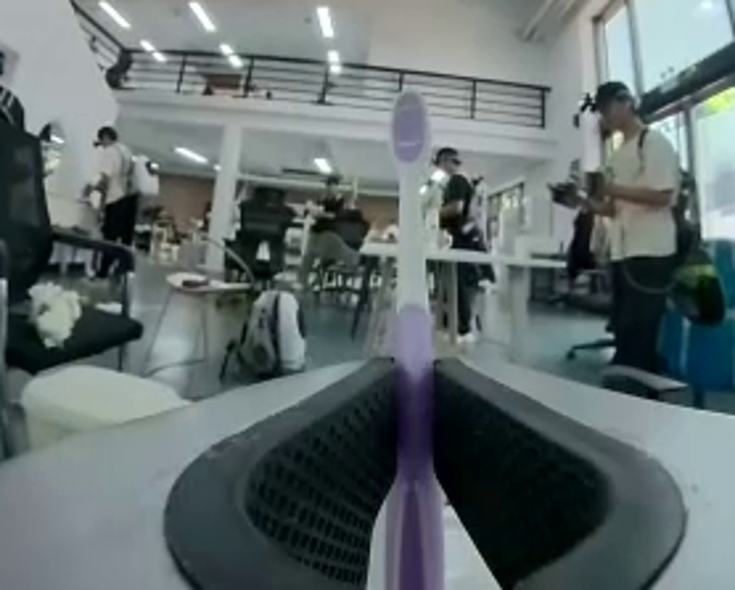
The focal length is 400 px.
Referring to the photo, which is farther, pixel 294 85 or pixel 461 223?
pixel 294 85

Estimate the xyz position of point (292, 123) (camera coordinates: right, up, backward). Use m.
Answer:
(-1.129, 2.405, -5.353)

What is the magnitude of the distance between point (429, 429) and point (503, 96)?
6516 mm

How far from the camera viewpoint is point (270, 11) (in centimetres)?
526.8

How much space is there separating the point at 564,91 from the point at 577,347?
14.260 ft

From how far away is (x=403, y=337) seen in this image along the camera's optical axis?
11.6 cm

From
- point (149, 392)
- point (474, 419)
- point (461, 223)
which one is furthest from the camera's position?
point (461, 223)

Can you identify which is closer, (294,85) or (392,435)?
(392,435)

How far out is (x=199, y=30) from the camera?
5681 millimetres

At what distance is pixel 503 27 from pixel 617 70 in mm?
2094

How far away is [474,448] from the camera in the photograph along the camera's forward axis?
100mm

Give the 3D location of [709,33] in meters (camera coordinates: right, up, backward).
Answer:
(3.390, 2.322, -2.522)

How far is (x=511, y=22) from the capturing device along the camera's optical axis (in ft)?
16.95

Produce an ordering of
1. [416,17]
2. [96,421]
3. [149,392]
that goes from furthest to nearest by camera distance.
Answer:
[416,17] → [149,392] → [96,421]

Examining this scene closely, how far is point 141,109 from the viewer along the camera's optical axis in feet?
17.02

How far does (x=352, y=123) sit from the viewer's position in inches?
212.65

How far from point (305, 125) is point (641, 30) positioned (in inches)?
188.08

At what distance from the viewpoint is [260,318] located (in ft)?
6.82

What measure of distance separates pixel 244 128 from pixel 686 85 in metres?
5.67

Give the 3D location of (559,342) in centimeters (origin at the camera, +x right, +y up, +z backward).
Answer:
(152.1, -44.2, -312.7)

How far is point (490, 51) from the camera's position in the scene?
17.371 ft

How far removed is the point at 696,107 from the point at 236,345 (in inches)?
184.45

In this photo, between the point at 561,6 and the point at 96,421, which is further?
the point at 561,6
